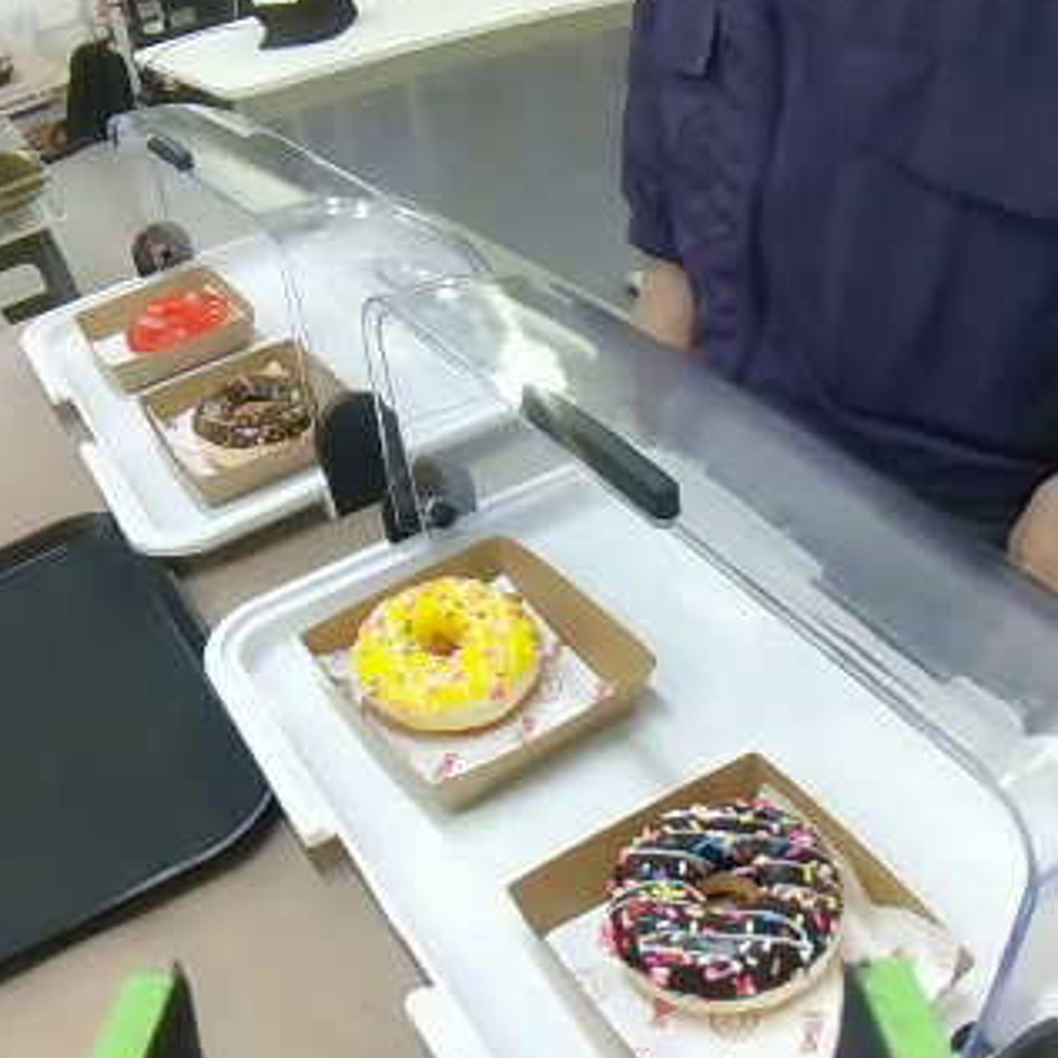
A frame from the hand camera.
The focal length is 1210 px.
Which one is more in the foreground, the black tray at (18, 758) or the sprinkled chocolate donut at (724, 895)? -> the sprinkled chocolate donut
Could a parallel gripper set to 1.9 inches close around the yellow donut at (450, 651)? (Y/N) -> N
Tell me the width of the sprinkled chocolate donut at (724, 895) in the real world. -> 3.5 inches
